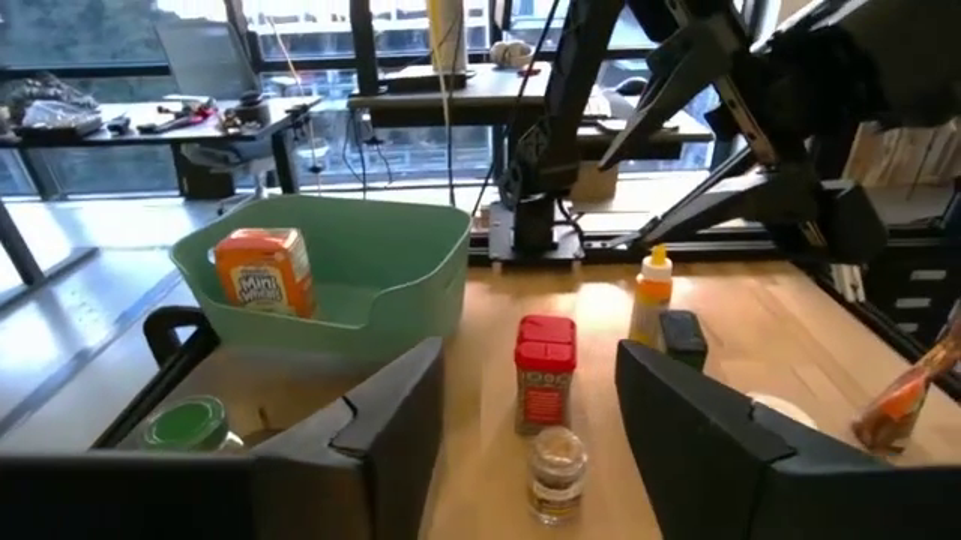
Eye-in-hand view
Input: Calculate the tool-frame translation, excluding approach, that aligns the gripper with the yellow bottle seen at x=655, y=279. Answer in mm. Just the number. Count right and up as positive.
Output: [+151, -107]
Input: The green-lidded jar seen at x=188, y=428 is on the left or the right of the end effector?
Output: left
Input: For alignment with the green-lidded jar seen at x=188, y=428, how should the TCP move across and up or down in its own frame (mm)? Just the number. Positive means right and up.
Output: [-181, -122]
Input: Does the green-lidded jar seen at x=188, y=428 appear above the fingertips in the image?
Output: no
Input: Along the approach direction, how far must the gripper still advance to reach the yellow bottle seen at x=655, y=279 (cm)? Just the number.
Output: 33.8
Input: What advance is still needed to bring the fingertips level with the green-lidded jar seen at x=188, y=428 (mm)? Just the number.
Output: 133
